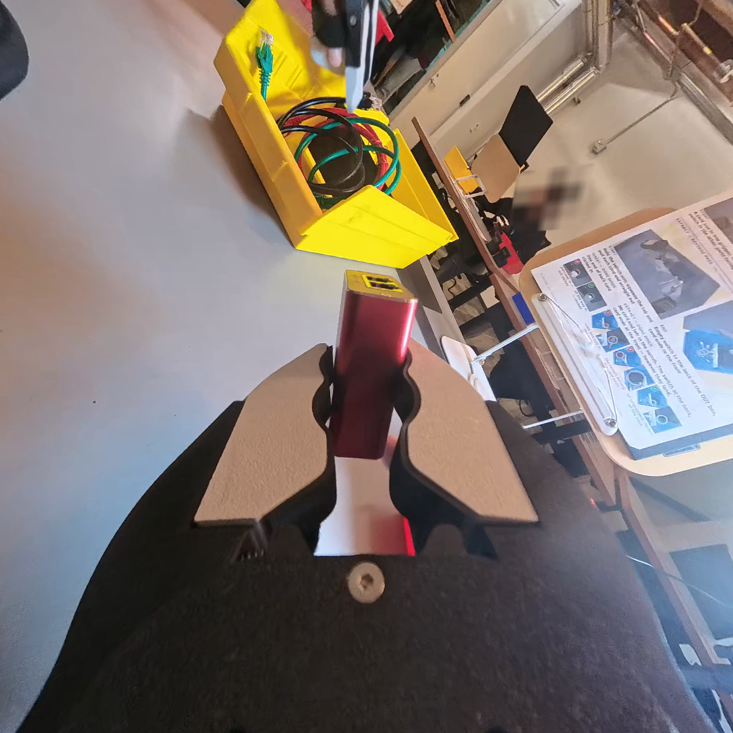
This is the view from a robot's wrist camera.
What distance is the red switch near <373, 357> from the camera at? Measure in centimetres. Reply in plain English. The distance from the camera to the red switch near <373, 357> is 10.3 cm.
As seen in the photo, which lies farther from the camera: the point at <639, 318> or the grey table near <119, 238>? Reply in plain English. Given the point at <639, 318> and the grey table near <119, 238>, the farther one from the lens is the point at <639, 318>.
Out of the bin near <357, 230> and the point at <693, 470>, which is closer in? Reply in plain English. Comparing how far the bin near <357, 230> and the point at <693, 470> are from the camera, the nearer is the bin near <357, 230>.
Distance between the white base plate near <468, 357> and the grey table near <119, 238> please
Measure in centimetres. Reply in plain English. The straight-line distance between the white base plate near <468, 357> and the grey table near <119, 238> is 54.0 cm.
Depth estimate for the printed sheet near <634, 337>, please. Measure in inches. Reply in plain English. The z-distance from the camera to the printed sheet near <634, 337> is 16.4 in.
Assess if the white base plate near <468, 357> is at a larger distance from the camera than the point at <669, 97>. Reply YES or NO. NO.
